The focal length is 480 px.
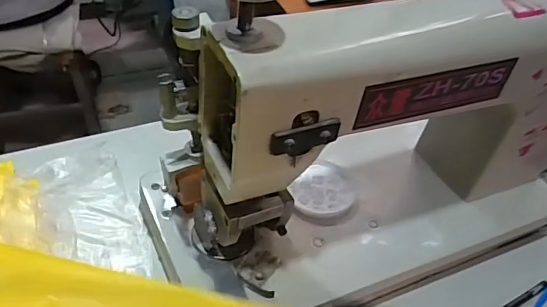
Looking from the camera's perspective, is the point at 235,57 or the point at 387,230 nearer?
the point at 235,57

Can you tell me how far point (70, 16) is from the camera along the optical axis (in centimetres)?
131.9

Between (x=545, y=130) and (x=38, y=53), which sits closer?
(x=545, y=130)

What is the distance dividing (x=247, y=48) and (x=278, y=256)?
0.246 meters

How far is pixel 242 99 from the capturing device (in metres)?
0.339

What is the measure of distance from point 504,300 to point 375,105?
0.323 metres

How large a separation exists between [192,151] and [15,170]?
0.262 metres

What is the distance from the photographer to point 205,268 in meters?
0.488

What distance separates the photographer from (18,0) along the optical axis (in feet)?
4.093

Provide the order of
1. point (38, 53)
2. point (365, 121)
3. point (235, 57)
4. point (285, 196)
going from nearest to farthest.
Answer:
point (235, 57)
point (365, 121)
point (285, 196)
point (38, 53)

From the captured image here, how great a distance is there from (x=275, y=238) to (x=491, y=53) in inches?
10.87

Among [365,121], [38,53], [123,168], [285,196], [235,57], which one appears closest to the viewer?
[235,57]

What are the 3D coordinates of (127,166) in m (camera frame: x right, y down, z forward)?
(-0.202, 0.019, 0.652)

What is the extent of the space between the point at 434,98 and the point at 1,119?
52.80 inches

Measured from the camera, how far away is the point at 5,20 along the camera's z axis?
4.100 ft

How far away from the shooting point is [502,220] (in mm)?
594

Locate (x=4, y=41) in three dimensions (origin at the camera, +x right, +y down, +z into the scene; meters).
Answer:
(-0.704, -0.289, 1.254)

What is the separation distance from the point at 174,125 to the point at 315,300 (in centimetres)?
22.5

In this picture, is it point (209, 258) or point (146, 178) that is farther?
point (146, 178)

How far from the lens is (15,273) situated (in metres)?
0.395

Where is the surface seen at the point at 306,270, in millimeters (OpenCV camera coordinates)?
(35, 126, 501)

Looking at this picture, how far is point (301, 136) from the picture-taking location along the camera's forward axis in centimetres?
38.5

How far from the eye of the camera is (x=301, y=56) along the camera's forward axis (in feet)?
1.170
